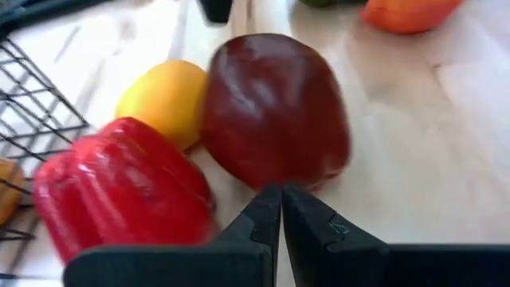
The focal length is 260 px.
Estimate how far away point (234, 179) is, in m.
0.169
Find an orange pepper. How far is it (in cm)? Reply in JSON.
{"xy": [399, 16], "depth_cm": 17.8}
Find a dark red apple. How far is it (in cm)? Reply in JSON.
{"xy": [275, 131], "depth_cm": 10.8}
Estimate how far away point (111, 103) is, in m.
0.250
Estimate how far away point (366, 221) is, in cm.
13.5
